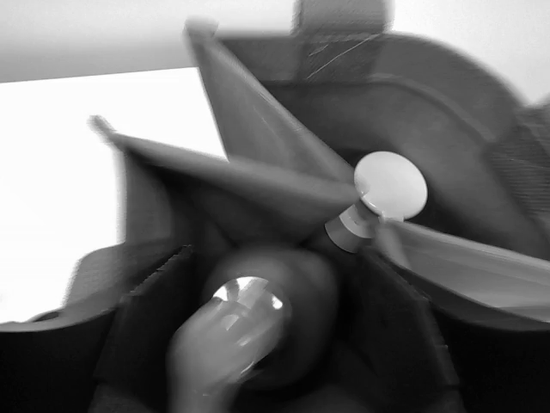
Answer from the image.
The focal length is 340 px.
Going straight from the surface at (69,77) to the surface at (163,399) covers 21 inches.
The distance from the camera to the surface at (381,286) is 4 inches.
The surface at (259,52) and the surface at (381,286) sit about 5 inches from each other.
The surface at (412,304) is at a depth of 3 inches.
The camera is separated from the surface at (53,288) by 13 inches.
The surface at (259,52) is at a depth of 7 inches.
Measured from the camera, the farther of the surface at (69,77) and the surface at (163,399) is the surface at (69,77).
